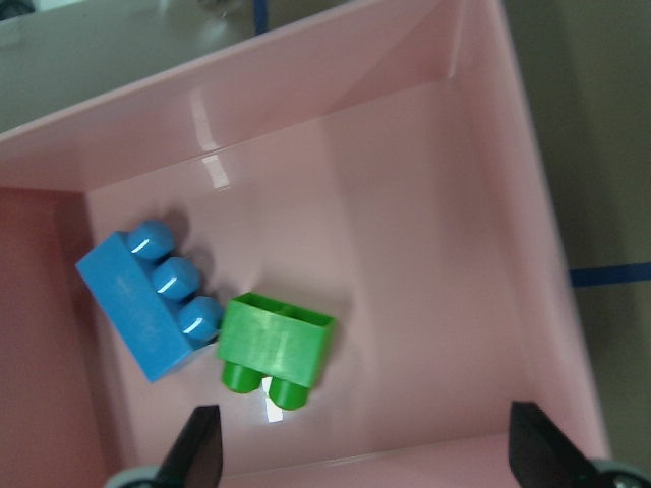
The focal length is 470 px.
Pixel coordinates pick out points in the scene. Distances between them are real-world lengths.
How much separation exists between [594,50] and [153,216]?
30.4 cm

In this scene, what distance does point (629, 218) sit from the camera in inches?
10.77

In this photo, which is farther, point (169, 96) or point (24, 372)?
point (24, 372)

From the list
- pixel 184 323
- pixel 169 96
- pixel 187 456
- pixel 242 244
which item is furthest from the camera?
pixel 242 244

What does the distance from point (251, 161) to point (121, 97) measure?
0.106m

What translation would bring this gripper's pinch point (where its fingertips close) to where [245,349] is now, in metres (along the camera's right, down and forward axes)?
(-0.062, 0.007, 0.130)

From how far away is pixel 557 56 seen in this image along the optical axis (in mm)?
283

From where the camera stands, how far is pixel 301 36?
212 mm

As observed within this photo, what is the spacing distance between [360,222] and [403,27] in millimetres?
121

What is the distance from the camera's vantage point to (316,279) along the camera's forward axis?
31.3cm

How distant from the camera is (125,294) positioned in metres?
0.307

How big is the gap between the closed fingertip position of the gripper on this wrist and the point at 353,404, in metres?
0.154

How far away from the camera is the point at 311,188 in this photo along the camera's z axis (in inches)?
12.34

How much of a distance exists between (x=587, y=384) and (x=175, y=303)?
23.7 centimetres

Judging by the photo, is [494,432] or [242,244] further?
[242,244]

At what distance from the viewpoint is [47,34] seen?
36.3cm

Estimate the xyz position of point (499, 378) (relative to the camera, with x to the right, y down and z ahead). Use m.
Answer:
(0.104, 0.082, 0.287)

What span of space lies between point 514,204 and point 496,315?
0.082 metres

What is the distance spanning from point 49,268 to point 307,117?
0.714ft

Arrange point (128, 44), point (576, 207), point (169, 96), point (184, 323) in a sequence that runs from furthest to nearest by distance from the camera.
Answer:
point (128, 44)
point (184, 323)
point (576, 207)
point (169, 96)

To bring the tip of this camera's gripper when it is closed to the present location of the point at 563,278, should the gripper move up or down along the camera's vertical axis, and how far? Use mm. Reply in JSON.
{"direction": "up", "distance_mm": 44}

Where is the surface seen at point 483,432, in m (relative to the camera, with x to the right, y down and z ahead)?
(0.095, 0.115, 0.289)

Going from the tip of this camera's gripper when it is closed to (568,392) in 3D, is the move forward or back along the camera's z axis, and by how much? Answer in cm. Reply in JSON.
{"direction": "forward", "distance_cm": 5.4}

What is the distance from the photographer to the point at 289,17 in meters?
0.320

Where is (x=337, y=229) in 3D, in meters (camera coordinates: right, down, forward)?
(0.006, -0.010, 0.310)

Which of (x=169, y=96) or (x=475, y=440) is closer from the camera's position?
(x=169, y=96)

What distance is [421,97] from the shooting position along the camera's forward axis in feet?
0.977
